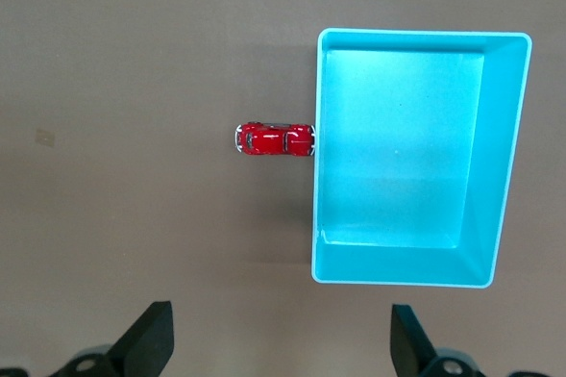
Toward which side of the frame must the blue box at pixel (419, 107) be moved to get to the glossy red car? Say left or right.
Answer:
left
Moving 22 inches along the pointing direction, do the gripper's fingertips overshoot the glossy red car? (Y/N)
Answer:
Y
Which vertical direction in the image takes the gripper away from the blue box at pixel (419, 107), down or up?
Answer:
down
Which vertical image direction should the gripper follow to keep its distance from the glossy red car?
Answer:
down
